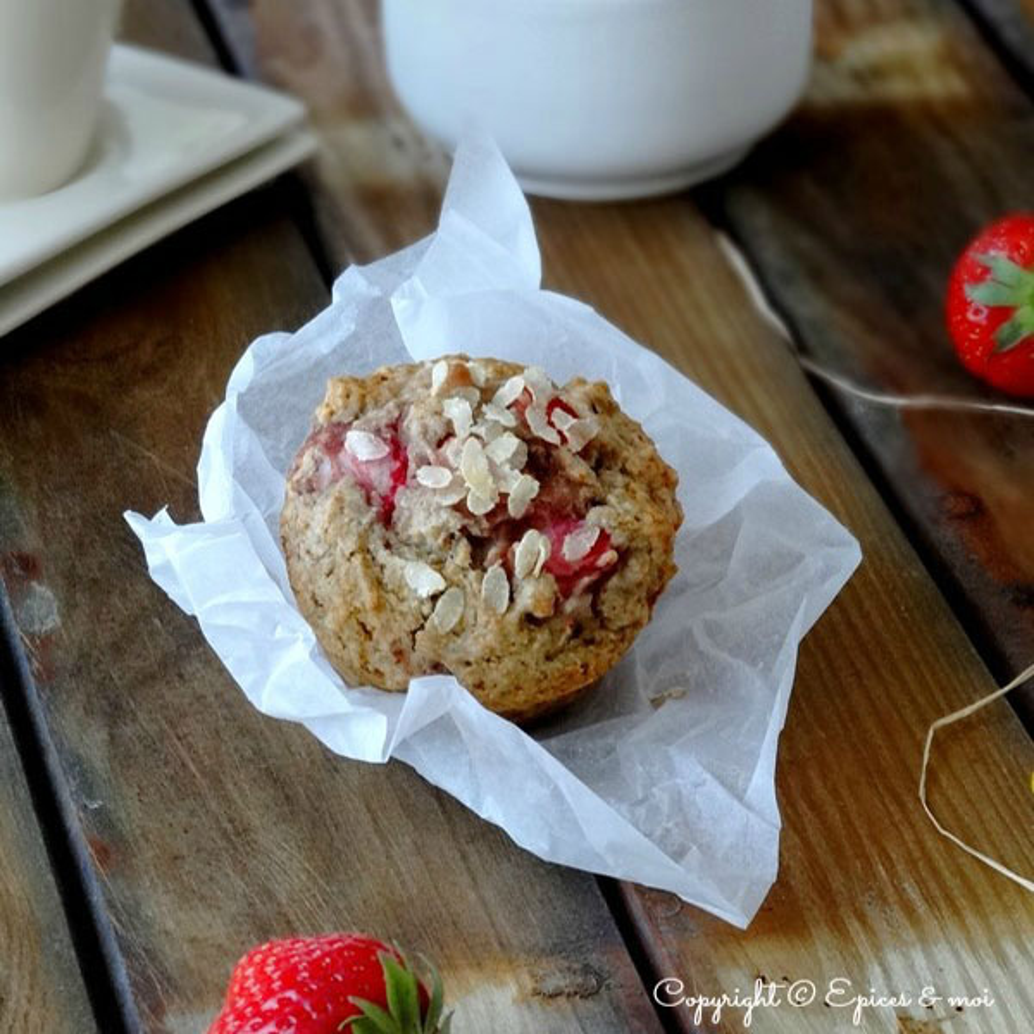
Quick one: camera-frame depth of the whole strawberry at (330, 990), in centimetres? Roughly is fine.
45 cm
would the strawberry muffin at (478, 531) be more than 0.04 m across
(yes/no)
yes
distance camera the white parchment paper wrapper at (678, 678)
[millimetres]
534 mm
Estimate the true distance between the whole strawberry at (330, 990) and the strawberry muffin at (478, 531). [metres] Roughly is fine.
0.09 m
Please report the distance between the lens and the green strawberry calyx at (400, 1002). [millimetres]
445 mm
